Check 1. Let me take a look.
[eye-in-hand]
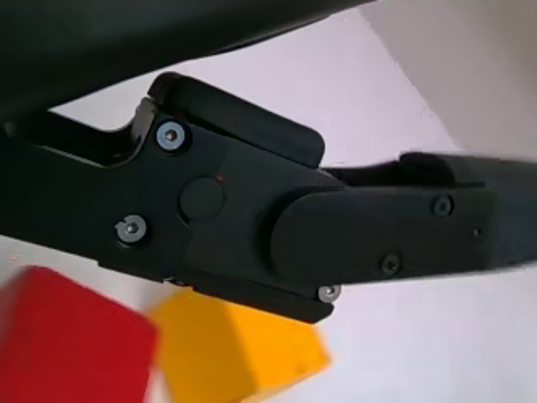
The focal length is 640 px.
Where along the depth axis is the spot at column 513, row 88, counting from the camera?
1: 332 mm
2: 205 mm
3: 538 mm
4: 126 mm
3
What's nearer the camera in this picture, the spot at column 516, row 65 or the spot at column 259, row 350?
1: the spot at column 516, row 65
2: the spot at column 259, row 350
2
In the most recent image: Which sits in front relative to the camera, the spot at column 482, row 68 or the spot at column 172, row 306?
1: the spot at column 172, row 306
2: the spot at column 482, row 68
1
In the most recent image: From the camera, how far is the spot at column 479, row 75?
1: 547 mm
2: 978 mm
1
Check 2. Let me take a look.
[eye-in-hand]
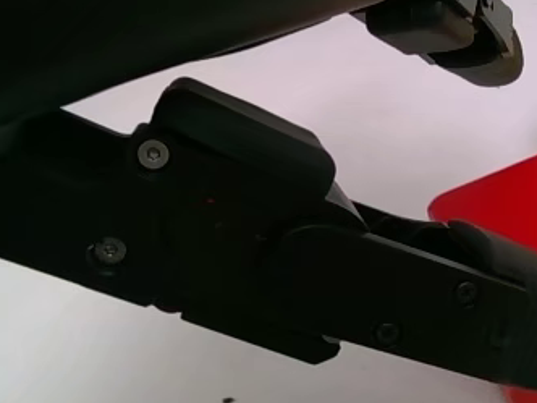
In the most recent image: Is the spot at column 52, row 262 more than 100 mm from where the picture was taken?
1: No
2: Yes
1
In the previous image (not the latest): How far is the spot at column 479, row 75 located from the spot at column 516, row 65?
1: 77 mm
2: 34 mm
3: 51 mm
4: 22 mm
2
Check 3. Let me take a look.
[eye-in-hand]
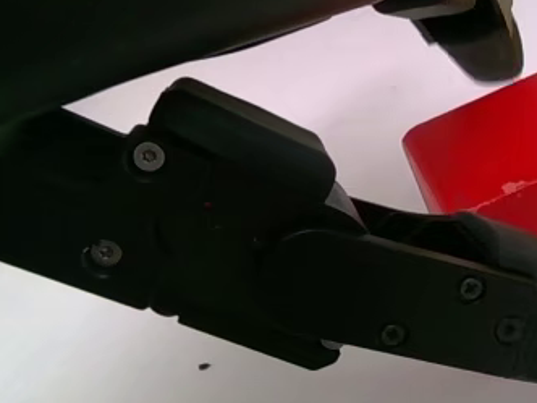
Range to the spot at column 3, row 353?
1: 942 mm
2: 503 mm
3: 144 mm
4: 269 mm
4
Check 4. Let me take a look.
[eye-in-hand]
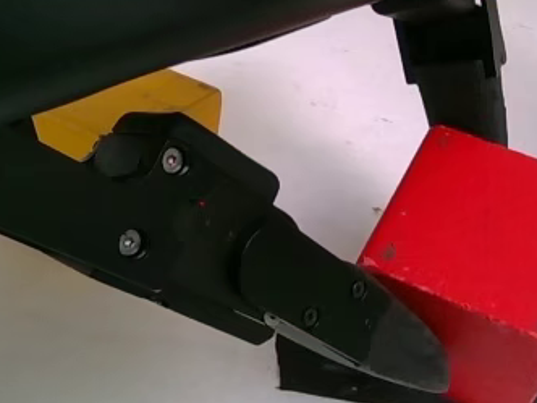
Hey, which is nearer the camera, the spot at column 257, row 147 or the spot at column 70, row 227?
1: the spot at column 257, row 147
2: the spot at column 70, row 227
2
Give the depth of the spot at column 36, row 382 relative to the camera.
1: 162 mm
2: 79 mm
1
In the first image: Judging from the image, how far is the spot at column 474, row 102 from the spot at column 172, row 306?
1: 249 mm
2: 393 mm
2
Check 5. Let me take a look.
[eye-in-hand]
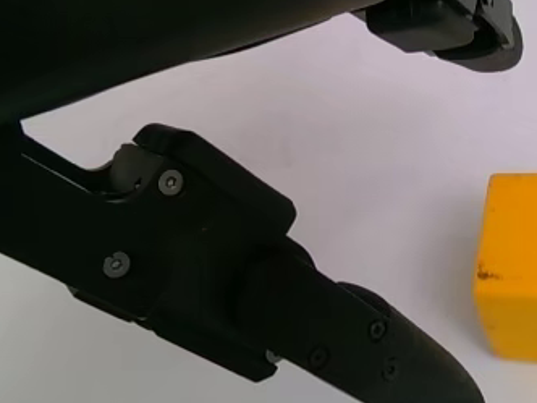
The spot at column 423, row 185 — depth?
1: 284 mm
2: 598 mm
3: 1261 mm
1
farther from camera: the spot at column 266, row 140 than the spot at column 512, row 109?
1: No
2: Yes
2
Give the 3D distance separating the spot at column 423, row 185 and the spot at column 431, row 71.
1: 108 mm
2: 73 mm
2
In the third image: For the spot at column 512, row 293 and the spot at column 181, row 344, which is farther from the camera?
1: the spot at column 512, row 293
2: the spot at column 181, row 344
2
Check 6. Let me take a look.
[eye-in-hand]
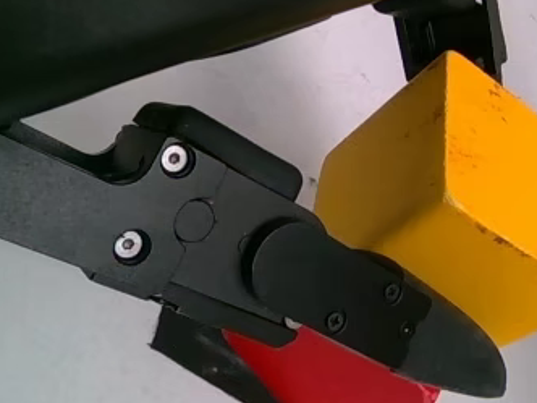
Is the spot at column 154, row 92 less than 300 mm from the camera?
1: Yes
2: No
1
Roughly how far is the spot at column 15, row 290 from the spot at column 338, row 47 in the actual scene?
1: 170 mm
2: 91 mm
1
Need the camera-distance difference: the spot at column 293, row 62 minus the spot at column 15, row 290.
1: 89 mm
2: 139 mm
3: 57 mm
1
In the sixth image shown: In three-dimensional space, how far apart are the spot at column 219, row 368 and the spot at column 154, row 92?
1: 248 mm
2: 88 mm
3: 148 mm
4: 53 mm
2
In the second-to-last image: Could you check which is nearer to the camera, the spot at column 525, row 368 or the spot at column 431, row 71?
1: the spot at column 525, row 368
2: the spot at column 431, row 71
1
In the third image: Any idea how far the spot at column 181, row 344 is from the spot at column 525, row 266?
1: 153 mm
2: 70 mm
1
